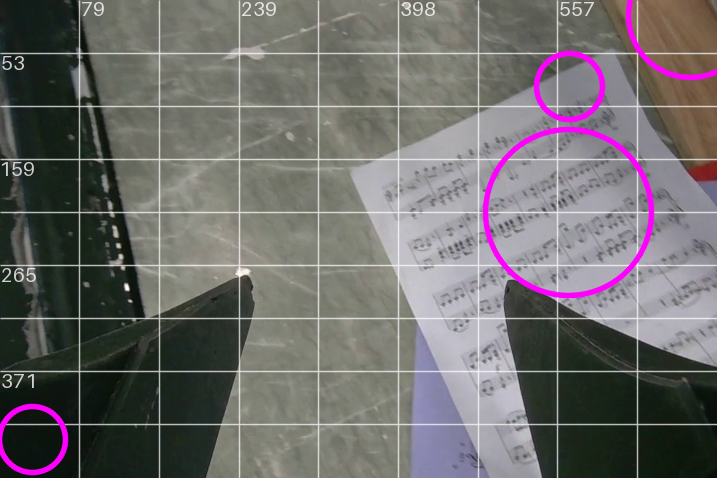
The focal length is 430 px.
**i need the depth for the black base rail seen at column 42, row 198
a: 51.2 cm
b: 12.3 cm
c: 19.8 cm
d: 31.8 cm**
d

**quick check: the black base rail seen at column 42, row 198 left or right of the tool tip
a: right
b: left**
b

